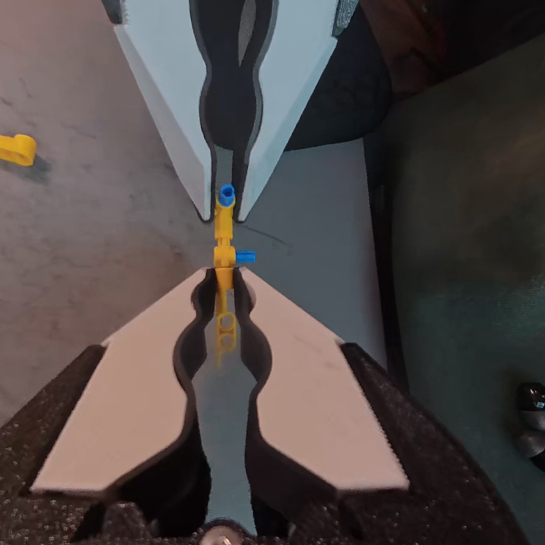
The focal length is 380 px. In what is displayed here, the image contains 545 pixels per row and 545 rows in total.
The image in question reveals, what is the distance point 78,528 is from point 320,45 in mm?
134

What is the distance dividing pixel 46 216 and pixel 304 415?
0.398 ft

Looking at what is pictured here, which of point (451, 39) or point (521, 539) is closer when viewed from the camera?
point (521, 539)

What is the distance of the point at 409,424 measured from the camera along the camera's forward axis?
0.076 meters

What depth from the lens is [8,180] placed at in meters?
0.132

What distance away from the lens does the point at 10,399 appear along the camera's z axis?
11.1cm

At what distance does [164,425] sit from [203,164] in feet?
0.285

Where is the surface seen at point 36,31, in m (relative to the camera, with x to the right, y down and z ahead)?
(-0.098, -0.099, 0.158)

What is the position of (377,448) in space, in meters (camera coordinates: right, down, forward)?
(0.019, 0.033, 0.070)

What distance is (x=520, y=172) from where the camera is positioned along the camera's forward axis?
21.0 cm

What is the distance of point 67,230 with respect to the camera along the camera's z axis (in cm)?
14.0

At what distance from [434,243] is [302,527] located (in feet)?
0.633

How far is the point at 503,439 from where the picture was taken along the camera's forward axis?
0.183m

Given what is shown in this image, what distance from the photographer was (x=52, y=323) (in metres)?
0.126

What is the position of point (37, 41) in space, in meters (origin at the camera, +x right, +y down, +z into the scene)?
(-0.097, -0.094, 0.156)

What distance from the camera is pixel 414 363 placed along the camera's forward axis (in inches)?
8.38

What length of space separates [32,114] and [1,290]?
73mm

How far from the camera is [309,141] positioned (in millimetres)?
235

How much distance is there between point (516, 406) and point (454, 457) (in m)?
0.142
